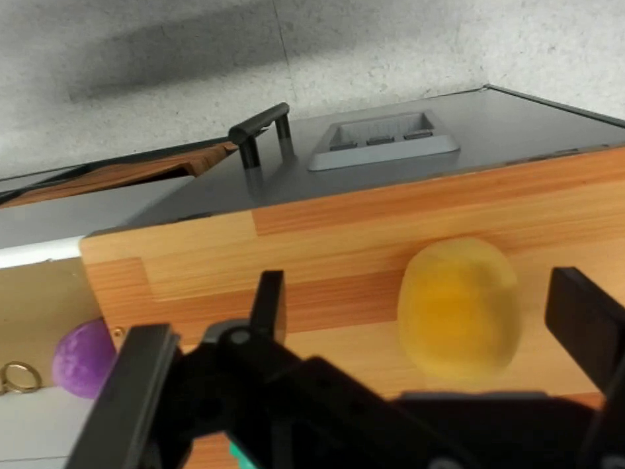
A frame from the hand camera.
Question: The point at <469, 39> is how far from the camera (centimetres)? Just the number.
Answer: 75.0

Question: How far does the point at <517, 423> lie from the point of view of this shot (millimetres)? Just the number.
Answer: 88

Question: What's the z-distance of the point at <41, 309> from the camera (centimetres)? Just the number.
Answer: 41.9

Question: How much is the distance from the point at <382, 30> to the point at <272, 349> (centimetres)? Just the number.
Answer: 74.9

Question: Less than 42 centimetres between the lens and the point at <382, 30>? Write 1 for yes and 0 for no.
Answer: 0

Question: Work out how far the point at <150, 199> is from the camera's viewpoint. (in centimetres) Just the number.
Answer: 38.0

